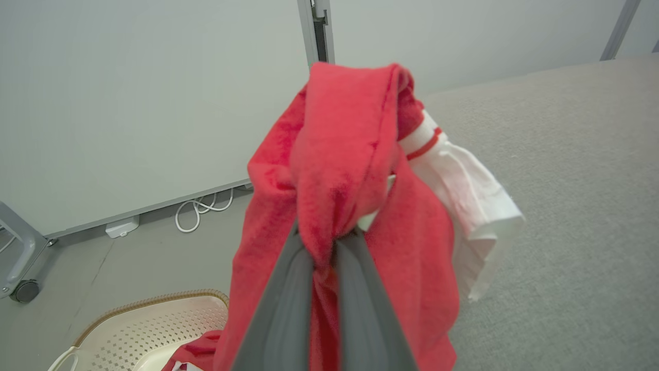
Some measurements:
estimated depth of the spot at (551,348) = 16.1 cm
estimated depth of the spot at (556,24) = 73.2 cm
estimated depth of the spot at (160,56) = 57.0 cm
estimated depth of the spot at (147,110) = 62.8 cm
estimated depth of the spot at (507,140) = 31.8 cm
